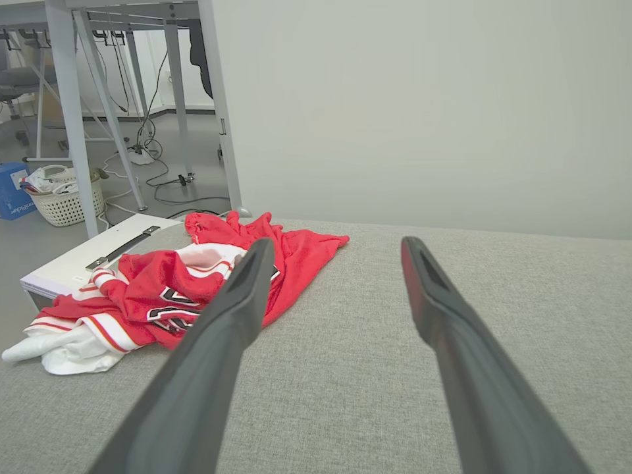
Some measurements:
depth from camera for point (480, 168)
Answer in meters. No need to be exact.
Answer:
It's 0.61 meters away.
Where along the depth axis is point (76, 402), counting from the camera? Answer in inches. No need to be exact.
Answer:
It's 10 inches away.
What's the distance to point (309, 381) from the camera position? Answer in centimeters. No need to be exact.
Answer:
Point (309, 381) sits about 25 centimeters away.
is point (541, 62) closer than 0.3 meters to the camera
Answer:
no
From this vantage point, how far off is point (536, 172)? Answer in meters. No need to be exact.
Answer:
Estimated at 0.59 meters.
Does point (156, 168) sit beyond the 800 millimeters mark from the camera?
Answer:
yes
